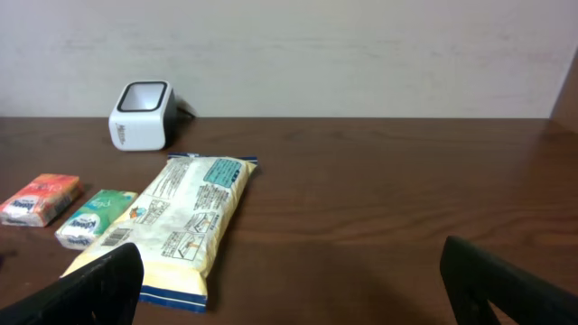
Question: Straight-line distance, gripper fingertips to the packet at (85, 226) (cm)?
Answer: 29.3

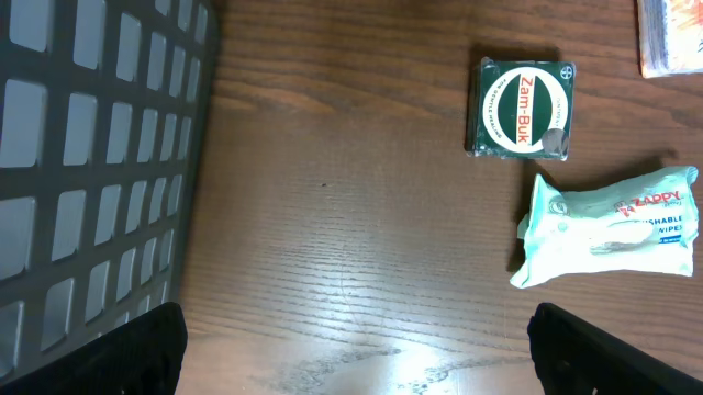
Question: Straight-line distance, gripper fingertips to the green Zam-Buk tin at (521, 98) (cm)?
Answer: 20.1

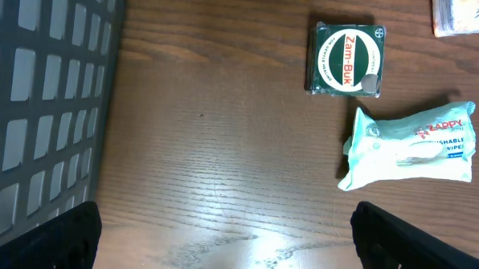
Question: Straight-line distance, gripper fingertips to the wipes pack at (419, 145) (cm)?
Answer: 21.5

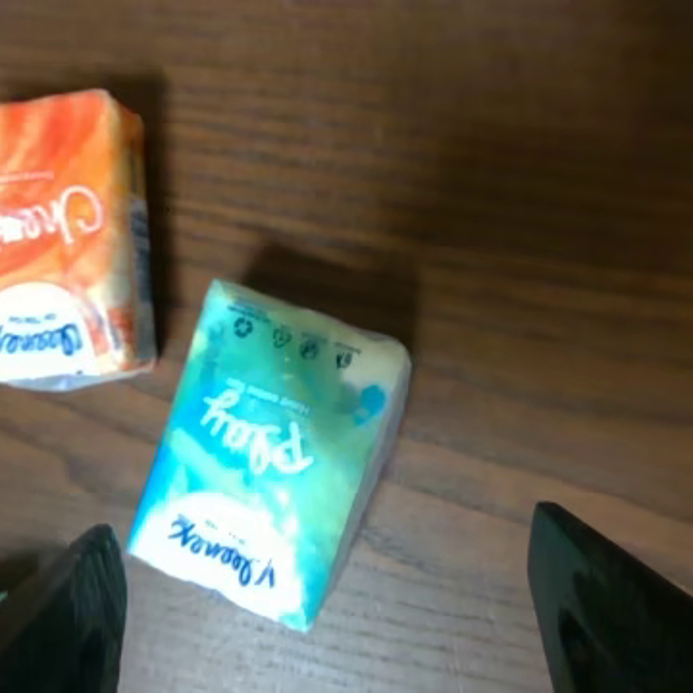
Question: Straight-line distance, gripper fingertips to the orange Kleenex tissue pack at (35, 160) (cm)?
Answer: 12.4

